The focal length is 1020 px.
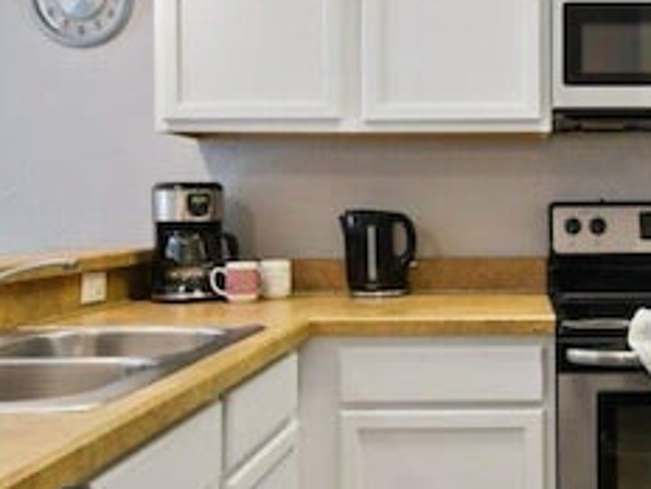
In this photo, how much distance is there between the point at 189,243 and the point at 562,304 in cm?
97

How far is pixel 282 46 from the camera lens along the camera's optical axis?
2559 millimetres

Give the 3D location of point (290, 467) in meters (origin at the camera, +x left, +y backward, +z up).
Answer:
(0.06, -2.20, -0.46)

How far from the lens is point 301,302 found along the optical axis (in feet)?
8.69

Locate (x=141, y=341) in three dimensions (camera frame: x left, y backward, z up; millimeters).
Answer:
(359, -2184, -192)

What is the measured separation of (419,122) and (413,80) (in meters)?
0.11

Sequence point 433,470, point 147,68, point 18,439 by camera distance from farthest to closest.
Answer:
point 147,68 → point 433,470 → point 18,439

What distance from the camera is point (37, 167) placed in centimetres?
308

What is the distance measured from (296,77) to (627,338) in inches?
41.0

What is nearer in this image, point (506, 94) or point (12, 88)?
point (506, 94)

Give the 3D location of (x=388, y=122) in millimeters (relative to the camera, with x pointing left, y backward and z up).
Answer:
(-161, -2526, 305)

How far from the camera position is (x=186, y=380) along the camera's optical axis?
5.02ft

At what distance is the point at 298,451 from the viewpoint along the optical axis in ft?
7.49

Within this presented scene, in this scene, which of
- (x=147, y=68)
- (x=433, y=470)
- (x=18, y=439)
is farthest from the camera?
(x=147, y=68)

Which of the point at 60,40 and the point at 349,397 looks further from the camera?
the point at 60,40

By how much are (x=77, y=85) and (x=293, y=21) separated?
2.63 ft

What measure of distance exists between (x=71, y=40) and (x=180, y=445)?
5.92ft

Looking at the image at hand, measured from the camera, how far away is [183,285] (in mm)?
2699

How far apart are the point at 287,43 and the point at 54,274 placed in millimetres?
763

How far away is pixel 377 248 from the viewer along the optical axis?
106 inches

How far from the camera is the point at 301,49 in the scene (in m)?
2.55

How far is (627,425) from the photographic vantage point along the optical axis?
2.16 m

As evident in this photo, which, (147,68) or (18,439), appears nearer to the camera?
(18,439)
